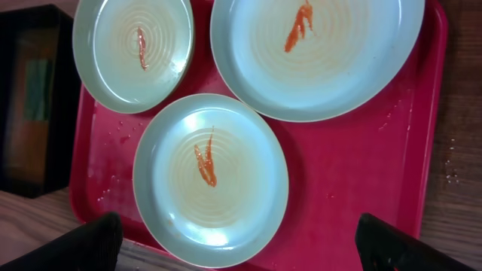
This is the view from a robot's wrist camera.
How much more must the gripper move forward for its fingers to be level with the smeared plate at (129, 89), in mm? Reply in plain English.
Along where the gripper points, the separation between its tips and the smeared plate at (129, 89) is 240 mm.

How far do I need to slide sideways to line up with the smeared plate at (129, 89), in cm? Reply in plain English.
Centering the tool tip on the smeared plate at (129, 89) calls for a sideways translation of 14.3 cm left.

